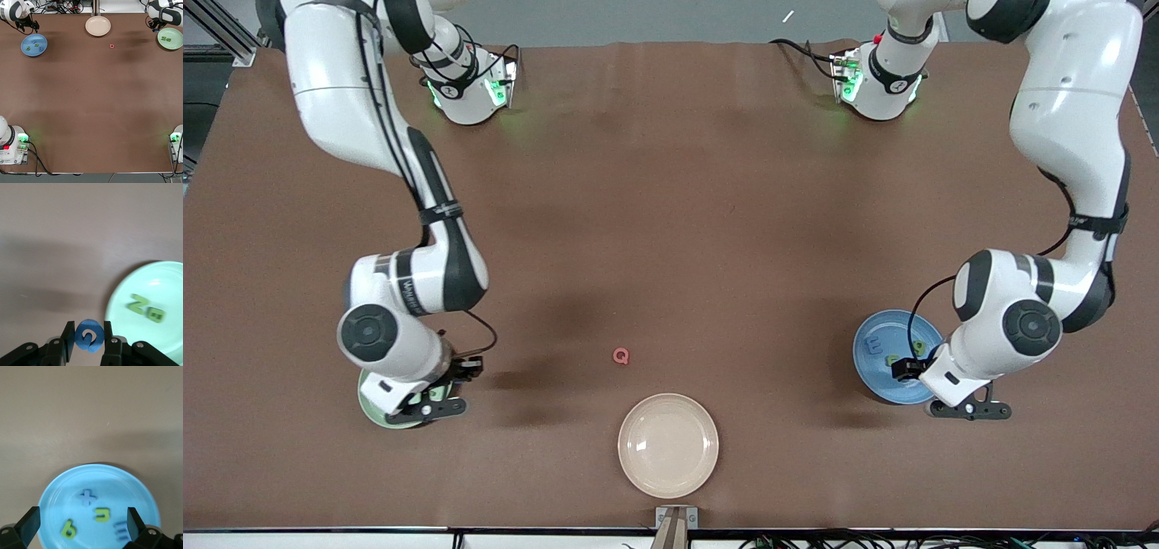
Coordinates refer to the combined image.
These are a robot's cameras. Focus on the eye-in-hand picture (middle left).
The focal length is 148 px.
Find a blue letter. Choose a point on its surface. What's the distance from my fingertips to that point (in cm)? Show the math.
Where the fingertips would meet: pixel (88, 328), depth: about 16.4 cm
Blue letter: pixel (88, 336), depth: about 15.3 cm
Ahead = object depth - fingertip depth = 15.3 - 16.4 = -1.1 cm
Right of the fingertips: about 0.1 cm
Down from the fingertips: about 0.4 cm
Straight-line distance = sqrt(ahead^2 + right^2 + down^2) = sqrt((-1.1)^2 + 0.1^2 + 0.4^2) = 1.2 cm
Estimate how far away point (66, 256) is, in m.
0.242
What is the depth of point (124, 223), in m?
0.244
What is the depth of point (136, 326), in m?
0.268
